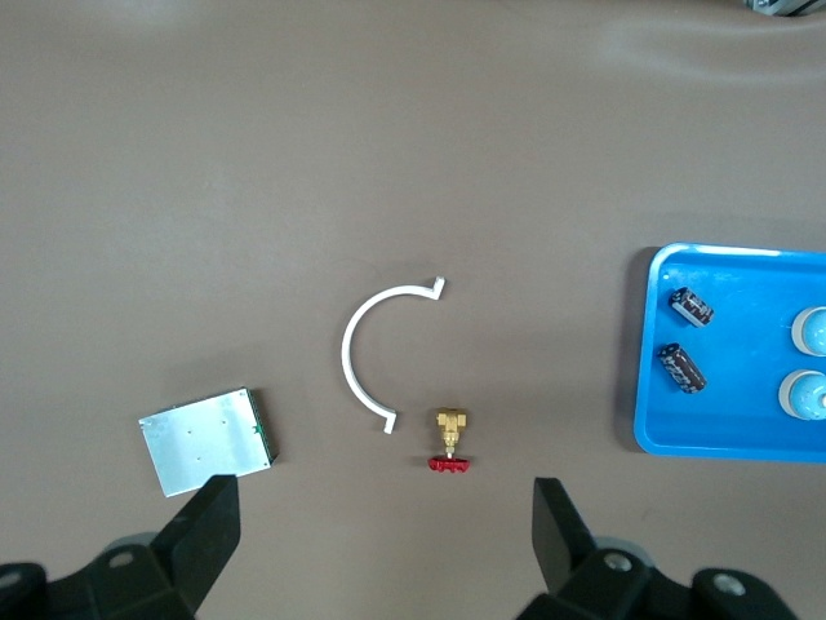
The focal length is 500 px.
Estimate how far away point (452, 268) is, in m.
0.619
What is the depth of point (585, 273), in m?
0.628
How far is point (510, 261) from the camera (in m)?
0.622
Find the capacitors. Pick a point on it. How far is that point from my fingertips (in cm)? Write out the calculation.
Where the fingertips would meet: at (385, 504), depth ≈ 16.4 cm
Capacitors: at (682, 366), depth ≈ 61.0 cm
Ahead = object depth − fingertip depth = 61.0 − 16.4 = 44.6 cm
Right of the fingertips ≈ 33.5 cm
Down from the fingertips ≈ 0.0 cm
Distance = √(ahead² + right² + down²) = √(44.6² + 33.5² + 0.0²) = 55.8 cm
